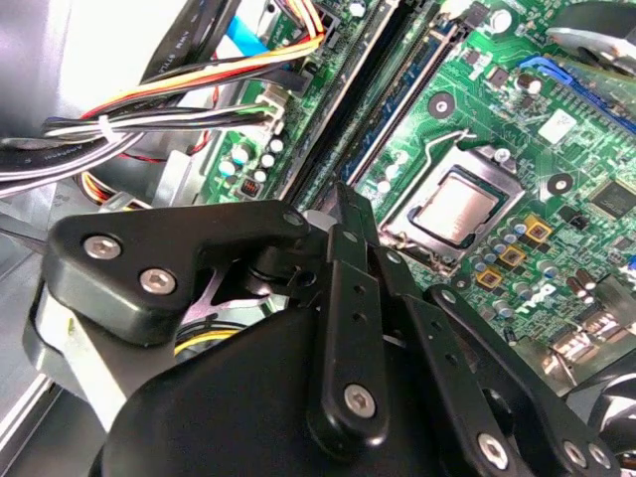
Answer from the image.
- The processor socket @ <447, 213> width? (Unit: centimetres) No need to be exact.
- roughly 6 cm
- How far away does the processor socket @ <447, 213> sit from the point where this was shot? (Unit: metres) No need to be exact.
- roughly 0.20 m
